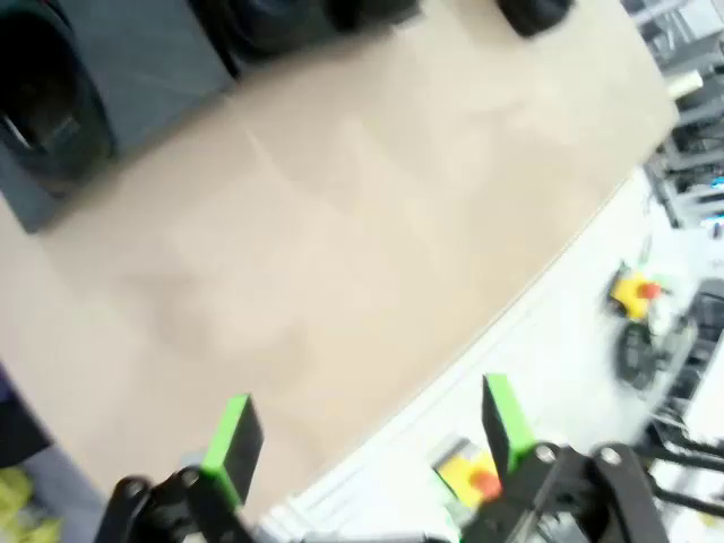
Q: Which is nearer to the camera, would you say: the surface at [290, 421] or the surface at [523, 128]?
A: Weighing the surface at [290, 421] against the surface at [523, 128] for camera distance, the nearer is the surface at [290, 421].
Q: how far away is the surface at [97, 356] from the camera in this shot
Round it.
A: The depth of the surface at [97, 356] is 31cm.
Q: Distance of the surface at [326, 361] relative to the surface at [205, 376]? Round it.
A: Between the surface at [205, 376] and the surface at [326, 361], the distance is 12cm.
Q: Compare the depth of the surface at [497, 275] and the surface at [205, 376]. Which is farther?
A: Of the surface at [497, 275] and the surface at [205, 376], the camera is farther from the surface at [497, 275].
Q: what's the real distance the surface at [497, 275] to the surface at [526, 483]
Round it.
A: Measured point to point, the surface at [497, 275] and the surface at [526, 483] are 40cm apart.
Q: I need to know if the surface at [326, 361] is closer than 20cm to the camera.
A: No.
